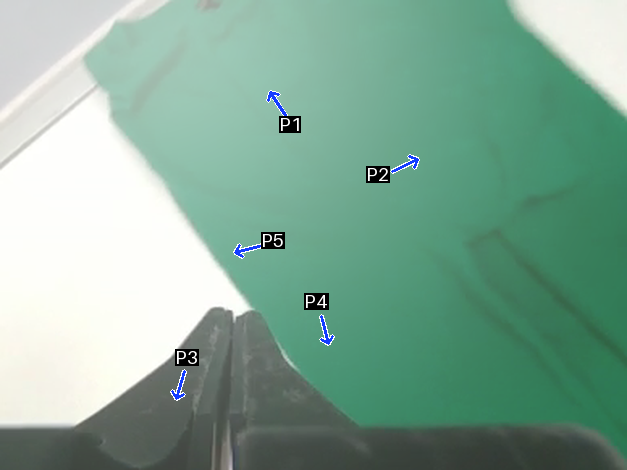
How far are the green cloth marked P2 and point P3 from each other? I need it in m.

About 0.286 m, straight-line.

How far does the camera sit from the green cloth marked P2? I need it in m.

0.355 m.

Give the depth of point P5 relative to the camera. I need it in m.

Looks like 0.367 m.

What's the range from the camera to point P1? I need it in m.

The depth is 0.378 m.

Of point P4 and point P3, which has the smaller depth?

Point P3 sits closer.

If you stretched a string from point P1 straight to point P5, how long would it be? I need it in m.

Best guess: 0.098 m.

